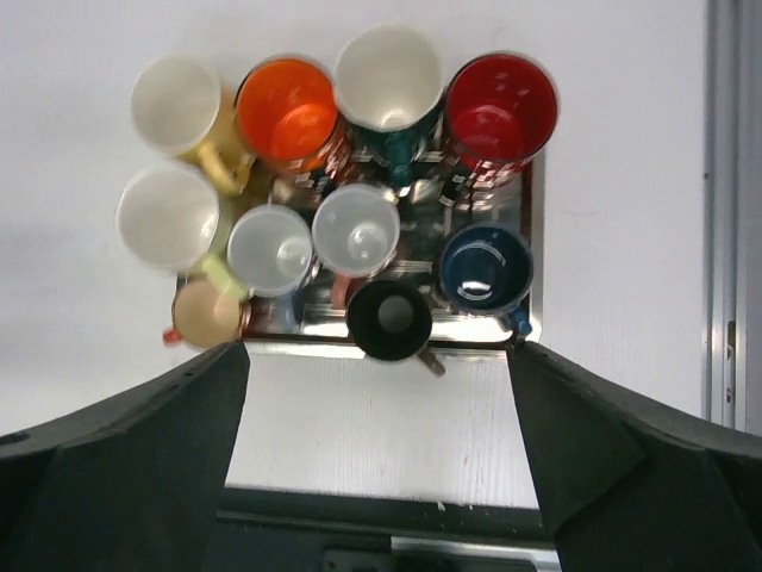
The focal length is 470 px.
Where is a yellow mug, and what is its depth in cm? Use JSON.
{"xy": [173, 219], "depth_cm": 36.4}
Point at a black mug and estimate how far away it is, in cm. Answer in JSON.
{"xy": [389, 322], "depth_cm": 43.1}
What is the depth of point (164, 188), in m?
0.352
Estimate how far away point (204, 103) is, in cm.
38.6
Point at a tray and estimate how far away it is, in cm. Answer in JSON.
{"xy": [514, 205], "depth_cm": 43.1}
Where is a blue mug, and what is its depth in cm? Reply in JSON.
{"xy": [485, 262], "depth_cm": 42.6}
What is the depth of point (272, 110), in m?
0.424
